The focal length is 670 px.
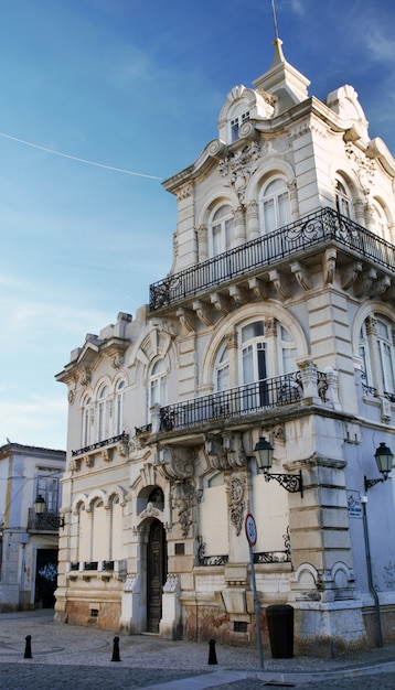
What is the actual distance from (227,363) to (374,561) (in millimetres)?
6381

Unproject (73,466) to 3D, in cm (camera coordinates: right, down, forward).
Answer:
(-469, 461, 2531)

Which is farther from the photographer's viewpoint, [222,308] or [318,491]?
[222,308]

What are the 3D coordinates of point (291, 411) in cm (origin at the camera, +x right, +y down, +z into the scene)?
(208, 147, 1478)

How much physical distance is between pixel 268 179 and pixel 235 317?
4167 millimetres

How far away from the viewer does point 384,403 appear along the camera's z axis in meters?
16.8

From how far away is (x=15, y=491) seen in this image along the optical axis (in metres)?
31.9

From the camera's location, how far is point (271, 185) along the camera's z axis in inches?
748

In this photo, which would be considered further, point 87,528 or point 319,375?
point 87,528

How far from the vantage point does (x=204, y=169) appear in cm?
2103

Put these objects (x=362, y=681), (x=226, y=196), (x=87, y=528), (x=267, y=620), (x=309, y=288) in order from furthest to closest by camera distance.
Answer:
1. (x=87, y=528)
2. (x=226, y=196)
3. (x=309, y=288)
4. (x=267, y=620)
5. (x=362, y=681)

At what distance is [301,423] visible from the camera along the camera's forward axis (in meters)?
14.9

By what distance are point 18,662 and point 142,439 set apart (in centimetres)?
828

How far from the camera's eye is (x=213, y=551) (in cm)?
1711

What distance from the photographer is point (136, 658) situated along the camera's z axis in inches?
566

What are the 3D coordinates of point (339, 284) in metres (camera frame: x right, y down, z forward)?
(3.51, -1.49, 16.58)

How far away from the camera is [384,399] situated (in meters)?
16.9

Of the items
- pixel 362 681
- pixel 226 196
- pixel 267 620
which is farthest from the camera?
pixel 226 196

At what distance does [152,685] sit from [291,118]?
14325 mm

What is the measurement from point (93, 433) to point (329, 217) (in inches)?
501

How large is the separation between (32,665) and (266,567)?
17.6ft

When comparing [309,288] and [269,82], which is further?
[269,82]

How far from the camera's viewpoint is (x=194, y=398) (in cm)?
1870
